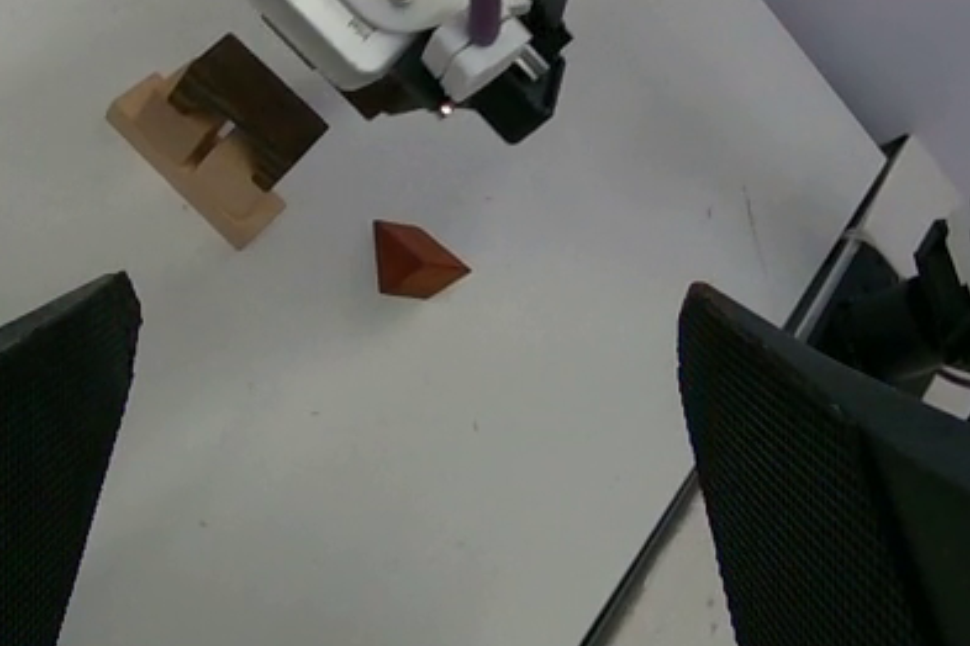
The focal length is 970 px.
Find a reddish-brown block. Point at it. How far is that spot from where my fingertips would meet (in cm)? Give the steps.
Where the fingertips would meet: at (399, 296), depth: about 14.9 cm
Reddish-brown block: at (418, 267), depth: about 47.2 cm
Forward = object depth - fingertip depth = 47.2 - 14.9 = 32.3 cm
Right of the fingertips: about -0.4 cm
Down from the fingertips: about 2.4 cm
Distance = sqrt(forward^2 + right^2 + down^2) = sqrt(32.3^2 + (-0.4)^2 + 2.4^2) = 32.4 cm
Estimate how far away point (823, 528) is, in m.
0.091
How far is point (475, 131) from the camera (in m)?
0.584
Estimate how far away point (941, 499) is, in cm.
7.0
